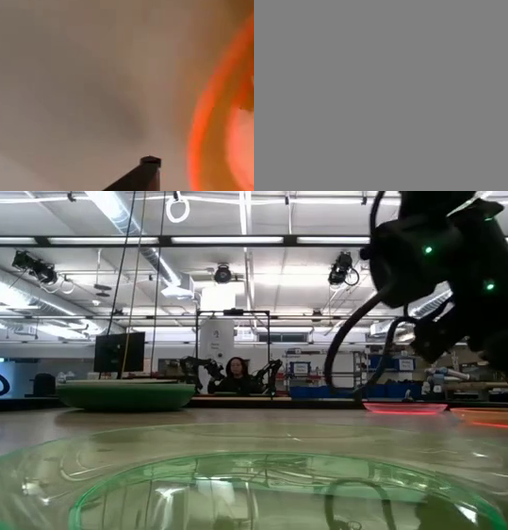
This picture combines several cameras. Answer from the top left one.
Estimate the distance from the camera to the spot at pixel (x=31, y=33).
95 mm
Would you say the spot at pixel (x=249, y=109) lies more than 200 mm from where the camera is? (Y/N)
N
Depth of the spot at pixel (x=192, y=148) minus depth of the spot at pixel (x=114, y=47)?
24 mm
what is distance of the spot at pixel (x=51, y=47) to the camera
98 mm
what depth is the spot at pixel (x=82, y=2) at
91 mm
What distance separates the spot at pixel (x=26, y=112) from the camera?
110 mm
